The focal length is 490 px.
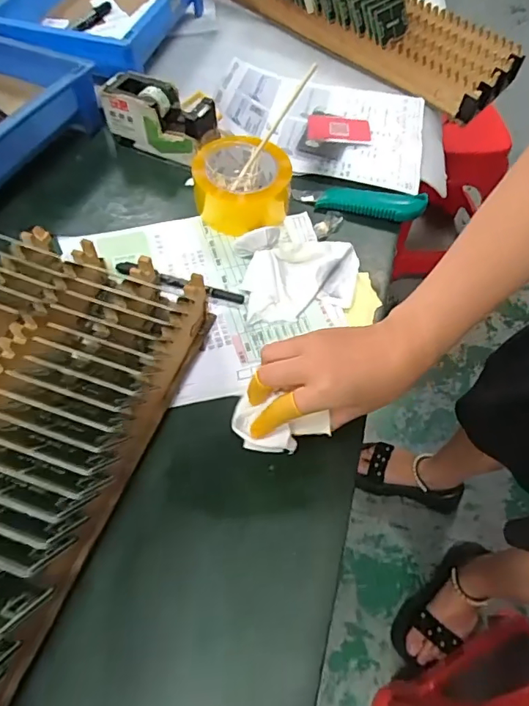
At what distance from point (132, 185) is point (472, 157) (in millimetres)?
832

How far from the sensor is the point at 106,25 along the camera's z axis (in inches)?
27.85

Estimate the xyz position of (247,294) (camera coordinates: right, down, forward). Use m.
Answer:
(-0.017, -0.061, 0.502)

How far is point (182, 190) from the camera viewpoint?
0.597 m

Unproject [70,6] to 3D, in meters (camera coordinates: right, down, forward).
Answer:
(-0.294, -0.526, 0.716)

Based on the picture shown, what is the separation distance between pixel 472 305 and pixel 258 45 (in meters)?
0.616

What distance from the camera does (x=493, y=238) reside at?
14.14 inches

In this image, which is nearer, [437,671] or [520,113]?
[437,671]

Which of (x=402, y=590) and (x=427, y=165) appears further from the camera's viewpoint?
(x=402, y=590)

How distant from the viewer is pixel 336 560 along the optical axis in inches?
15.76

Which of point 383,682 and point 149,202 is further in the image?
point 383,682

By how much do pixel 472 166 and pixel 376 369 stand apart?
3.020ft

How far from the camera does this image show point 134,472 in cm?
40.4

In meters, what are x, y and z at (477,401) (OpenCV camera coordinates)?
(0.328, 0.072, 0.753)

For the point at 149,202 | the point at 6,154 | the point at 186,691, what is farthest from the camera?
the point at 149,202

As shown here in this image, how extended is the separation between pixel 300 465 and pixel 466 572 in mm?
695

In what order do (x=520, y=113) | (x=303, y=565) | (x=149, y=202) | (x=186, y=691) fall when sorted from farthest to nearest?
1. (x=520, y=113)
2. (x=149, y=202)
3. (x=303, y=565)
4. (x=186, y=691)

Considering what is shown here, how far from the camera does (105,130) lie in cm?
61.8

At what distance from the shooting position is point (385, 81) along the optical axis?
0.705 meters

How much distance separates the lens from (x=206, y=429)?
435mm

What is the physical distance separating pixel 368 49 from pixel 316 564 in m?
0.695

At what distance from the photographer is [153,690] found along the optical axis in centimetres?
36.0

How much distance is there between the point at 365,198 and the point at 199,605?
44.3 centimetres
